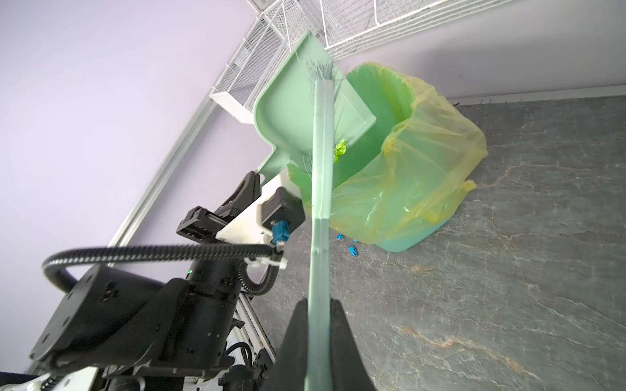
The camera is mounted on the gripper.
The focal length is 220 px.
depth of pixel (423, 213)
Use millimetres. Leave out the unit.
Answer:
312
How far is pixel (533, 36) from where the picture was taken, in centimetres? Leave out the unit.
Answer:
36.0
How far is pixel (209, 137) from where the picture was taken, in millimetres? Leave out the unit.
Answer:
611
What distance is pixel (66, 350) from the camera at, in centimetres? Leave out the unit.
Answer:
14.3
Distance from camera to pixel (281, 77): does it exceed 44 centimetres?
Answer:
no
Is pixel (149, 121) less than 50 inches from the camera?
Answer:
yes
